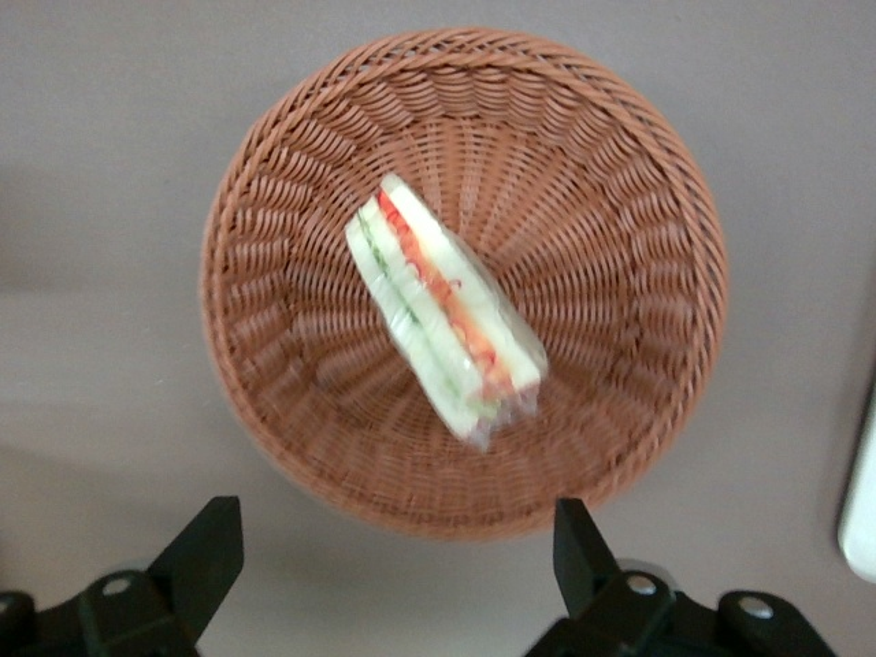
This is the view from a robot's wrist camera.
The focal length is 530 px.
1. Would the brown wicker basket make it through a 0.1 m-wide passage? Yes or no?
no
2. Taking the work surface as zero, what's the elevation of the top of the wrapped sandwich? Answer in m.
0.129 m
